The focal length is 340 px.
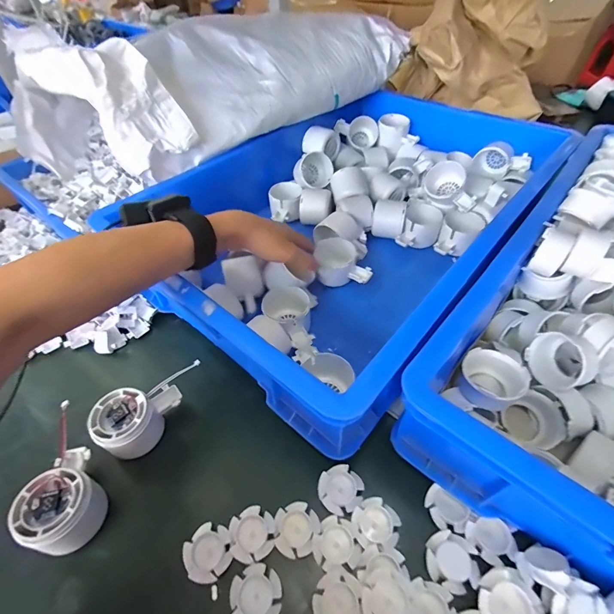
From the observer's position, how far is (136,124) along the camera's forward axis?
16.92 inches

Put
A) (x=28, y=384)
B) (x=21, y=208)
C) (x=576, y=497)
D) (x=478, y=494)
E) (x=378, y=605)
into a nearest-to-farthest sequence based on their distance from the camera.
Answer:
1. (x=576, y=497)
2. (x=378, y=605)
3. (x=478, y=494)
4. (x=28, y=384)
5. (x=21, y=208)

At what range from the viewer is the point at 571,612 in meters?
0.245

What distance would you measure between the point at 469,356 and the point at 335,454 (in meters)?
0.159

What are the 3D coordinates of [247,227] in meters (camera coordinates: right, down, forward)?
(-0.062, -0.082, 0.352)

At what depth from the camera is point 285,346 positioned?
15.61 inches

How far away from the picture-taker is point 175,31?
535mm

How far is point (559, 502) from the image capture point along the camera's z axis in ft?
0.743

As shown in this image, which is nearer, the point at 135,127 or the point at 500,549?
the point at 500,549

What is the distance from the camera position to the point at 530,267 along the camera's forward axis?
374mm

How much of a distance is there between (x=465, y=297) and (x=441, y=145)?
48.3 cm

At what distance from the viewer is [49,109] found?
600 millimetres

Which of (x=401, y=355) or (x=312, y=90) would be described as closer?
(x=401, y=355)

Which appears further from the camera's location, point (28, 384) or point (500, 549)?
point (28, 384)

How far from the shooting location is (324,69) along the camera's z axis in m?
0.579

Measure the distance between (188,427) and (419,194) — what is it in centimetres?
51.6

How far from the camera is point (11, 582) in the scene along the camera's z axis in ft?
0.955

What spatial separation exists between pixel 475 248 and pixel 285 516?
0.327 meters

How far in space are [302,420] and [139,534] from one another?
0.590 feet

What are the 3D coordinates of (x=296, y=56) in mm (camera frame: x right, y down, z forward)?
(-19, -428, 584)

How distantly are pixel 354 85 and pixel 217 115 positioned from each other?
25.6 centimetres

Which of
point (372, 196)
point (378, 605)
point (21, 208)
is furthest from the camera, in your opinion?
point (21, 208)

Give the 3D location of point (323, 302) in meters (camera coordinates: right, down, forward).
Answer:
(0.023, -0.007, 0.469)
